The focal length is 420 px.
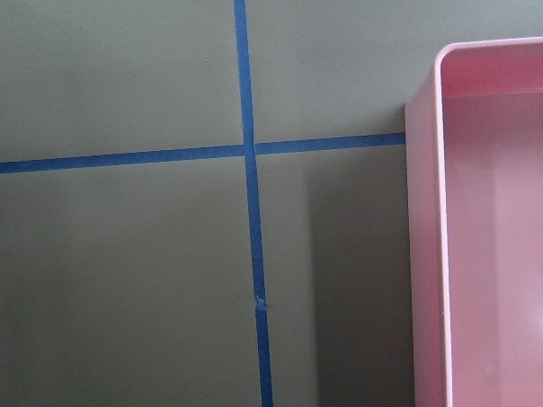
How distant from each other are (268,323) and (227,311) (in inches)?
1.47

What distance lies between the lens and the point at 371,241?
14.25 inches

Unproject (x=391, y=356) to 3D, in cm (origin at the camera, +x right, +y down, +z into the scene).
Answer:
(10.5, 13.3, 36.4)

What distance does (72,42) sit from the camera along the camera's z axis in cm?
36.9

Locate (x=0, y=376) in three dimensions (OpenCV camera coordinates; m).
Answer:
(-0.249, 0.159, 0.379)

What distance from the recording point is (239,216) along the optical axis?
1.202 feet

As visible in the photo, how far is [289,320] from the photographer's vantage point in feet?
1.203

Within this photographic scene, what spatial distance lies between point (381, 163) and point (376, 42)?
0.337 feet

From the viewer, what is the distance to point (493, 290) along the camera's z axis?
13.93 inches

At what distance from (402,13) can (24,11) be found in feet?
1.085

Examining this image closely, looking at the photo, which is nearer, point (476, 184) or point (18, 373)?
point (476, 184)

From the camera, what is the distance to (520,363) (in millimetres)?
354

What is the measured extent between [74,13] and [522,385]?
506 mm

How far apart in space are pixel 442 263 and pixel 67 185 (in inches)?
12.33

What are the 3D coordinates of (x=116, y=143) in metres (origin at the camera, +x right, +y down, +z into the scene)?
(-0.137, -0.053, 0.369)

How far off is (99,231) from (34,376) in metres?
0.148

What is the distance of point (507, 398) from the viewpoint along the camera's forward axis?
0.356m

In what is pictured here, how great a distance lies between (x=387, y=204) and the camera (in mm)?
361

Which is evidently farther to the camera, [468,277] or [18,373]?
[18,373]

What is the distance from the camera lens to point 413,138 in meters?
0.329
